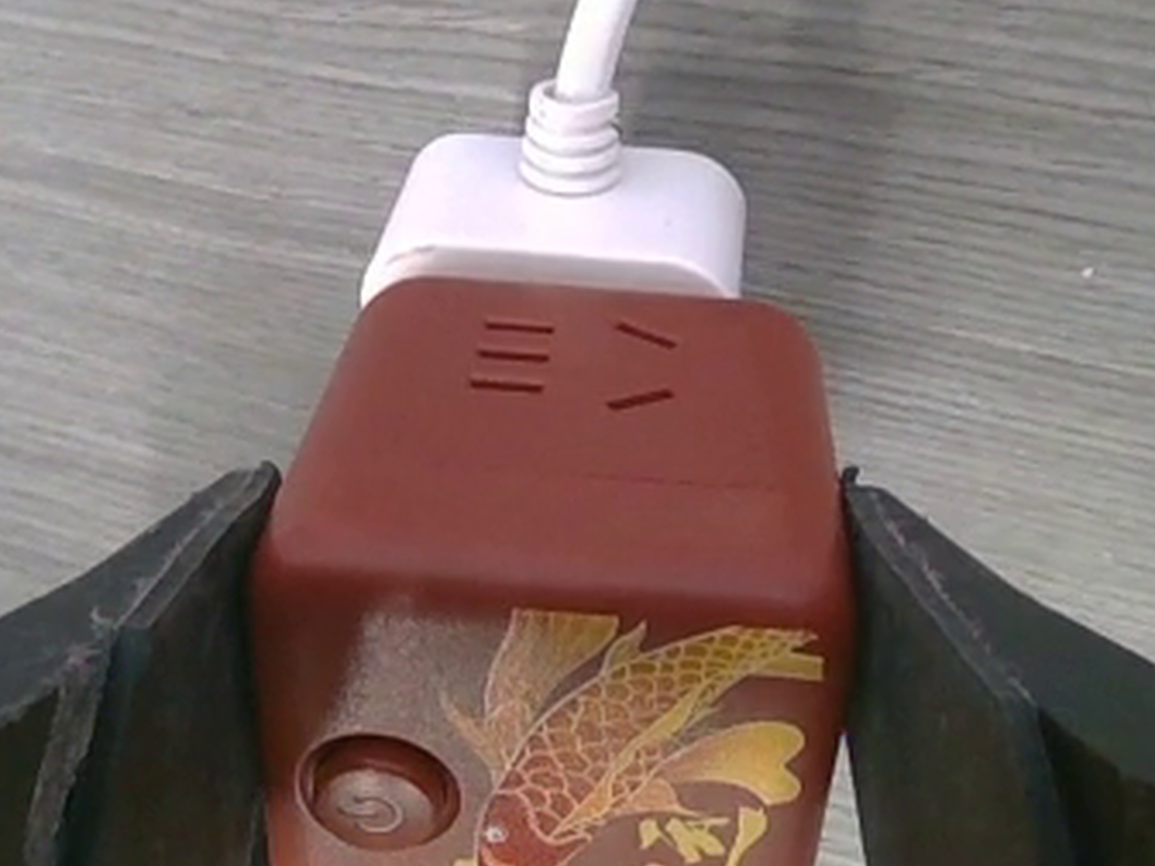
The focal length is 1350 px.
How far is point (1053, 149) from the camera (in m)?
0.21
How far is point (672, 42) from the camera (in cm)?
22.7
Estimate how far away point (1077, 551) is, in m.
0.23
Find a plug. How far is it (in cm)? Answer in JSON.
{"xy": [551, 582], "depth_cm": 11.8}
